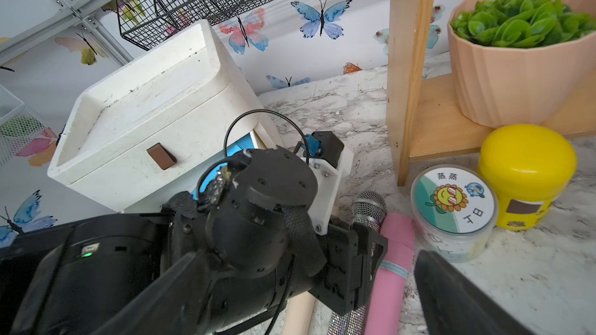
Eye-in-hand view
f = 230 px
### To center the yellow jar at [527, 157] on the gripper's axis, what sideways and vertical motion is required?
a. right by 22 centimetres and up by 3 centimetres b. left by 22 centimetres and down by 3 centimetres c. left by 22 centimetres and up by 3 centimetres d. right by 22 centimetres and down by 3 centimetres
d. right by 22 centimetres and down by 3 centimetres

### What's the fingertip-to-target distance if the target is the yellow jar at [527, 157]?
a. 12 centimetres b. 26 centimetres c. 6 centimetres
b. 26 centimetres

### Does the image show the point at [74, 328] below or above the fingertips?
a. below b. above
a. below

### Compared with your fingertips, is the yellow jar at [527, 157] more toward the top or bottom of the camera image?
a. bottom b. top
b. top

